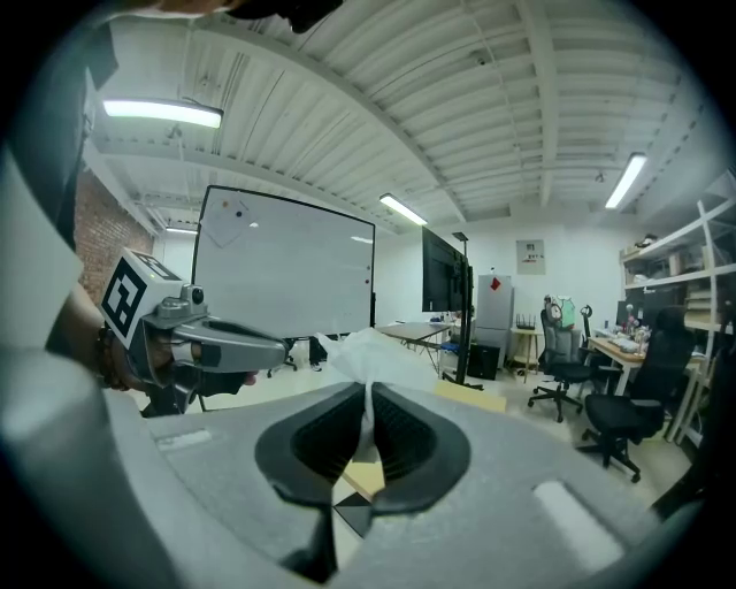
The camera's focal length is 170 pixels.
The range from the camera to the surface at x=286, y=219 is 3.2 feet.
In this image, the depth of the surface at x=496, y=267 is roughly 8.6 feet.
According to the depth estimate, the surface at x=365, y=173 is 7.3 feet from the camera.
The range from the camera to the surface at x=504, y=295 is 7.3 feet.
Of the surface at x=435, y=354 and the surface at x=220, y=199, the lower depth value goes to the surface at x=220, y=199.
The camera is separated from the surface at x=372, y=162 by 6.6 feet.
